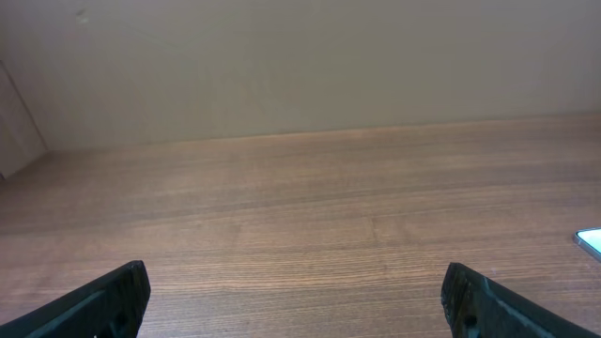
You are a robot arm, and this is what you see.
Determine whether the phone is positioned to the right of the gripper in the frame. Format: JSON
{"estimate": true}
